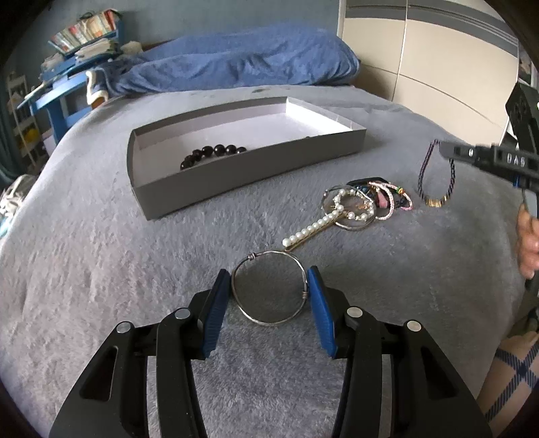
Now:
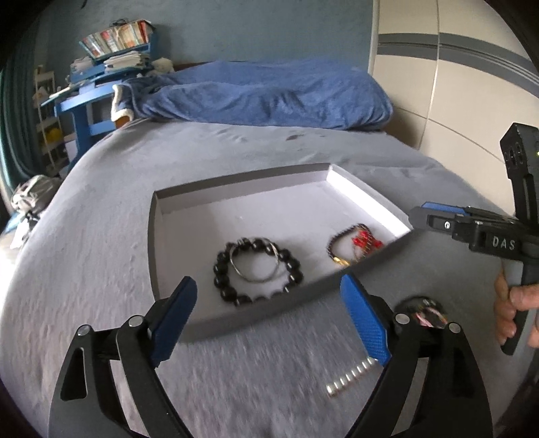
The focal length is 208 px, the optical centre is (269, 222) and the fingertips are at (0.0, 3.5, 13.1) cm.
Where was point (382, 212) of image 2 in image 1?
[334, 125]
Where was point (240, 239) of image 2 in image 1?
[204, 147]
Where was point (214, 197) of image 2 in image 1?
[183, 130]
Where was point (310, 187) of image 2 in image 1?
[270, 117]
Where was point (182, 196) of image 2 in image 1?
[157, 132]
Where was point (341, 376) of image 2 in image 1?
[296, 231]
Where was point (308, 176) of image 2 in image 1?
[268, 108]
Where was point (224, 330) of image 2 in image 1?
[187, 205]
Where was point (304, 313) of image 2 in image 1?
[259, 187]
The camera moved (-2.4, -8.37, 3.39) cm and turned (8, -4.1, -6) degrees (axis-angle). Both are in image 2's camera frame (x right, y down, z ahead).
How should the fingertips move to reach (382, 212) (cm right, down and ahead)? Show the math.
Match in image 1: (334, 125)
Lens distortion: too large to triangulate
Depth ~ 26.8 cm
Right of the camera ~ 16.3 cm
Down from the camera ~ -1.5 cm
Offset = (right, down, depth) - fingertips = (16.3, -1.5, 26.8) - (0.0, 3.5, 13.1) = (16.3, -5.0, 13.7) cm
Between the fingers? no
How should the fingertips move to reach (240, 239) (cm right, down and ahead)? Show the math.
Match in image 1: (204, 147)
Lens distortion: too large to triangulate
Depth ~ 21.2 cm
Right of the camera = (x - centre x) * depth / focal length = (240 - 269) * 21.2 / 208 = -3.0 cm
Down from the camera = (y - centre y) * depth / focal length = (239 - 222) * 21.2 / 208 = 1.7 cm
Offset = (right, down, depth) - fingertips = (-3.0, 1.7, 21.2) - (0.0, 3.5, 13.1) = (-3.0, -1.8, 8.1) cm
Between the fingers? no
